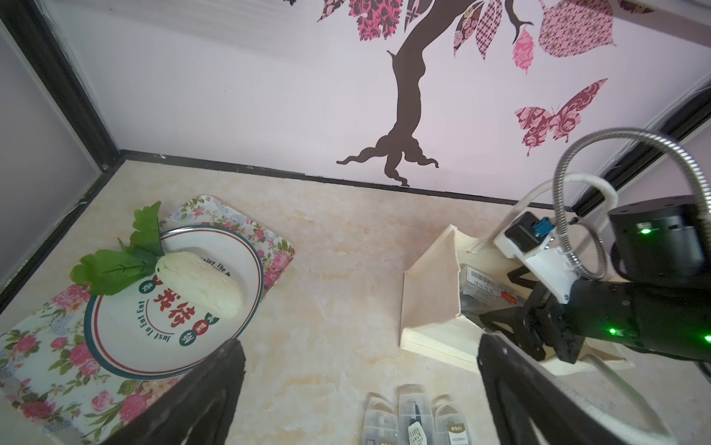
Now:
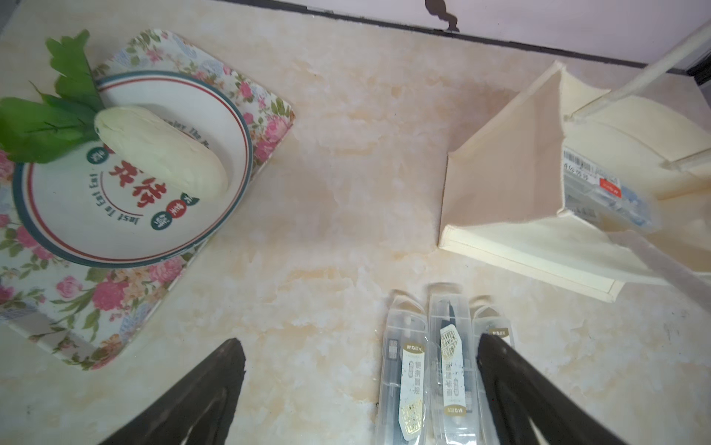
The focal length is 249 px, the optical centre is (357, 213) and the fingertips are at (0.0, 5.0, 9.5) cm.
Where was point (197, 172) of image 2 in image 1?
[226, 298]
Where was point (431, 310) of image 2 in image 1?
[400, 410]
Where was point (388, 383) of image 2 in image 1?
out of view
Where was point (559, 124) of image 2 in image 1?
[455, 260]
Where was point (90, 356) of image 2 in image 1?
out of view
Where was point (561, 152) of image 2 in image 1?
[459, 277]
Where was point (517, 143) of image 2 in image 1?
[441, 272]
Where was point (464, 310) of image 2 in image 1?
[427, 408]
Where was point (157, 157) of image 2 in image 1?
[200, 289]
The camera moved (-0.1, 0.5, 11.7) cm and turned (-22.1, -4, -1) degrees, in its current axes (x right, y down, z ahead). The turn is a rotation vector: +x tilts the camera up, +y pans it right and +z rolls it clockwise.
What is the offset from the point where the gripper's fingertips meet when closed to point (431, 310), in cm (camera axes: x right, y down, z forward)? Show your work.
In image 1: (400, 410)
Lens distortion: small, but non-square pixels can throw off triangulation
Depth: about 26.0 cm
Right of the camera: about 7.7 cm
Down from the camera: about 9.5 cm
Offset = (right, down, depth) - fingertips = (7.7, 9.5, 26.0) - (0.0, 5.0, 9.5) = (7.7, 4.5, 16.5) cm
Between the fingers? no
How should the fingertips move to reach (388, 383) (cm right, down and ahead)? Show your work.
In image 1: out of view, so can't triangulate
Depth: about 23.1 cm
Right of the camera: about 2.9 cm
Down from the camera: about 14.8 cm
Offset = (right, down, depth) - fingertips = (2.9, 14.8, 23.1) - (0.0, 5.0, 9.5) = (2.9, 9.8, 13.6) cm
Between the fingers? no
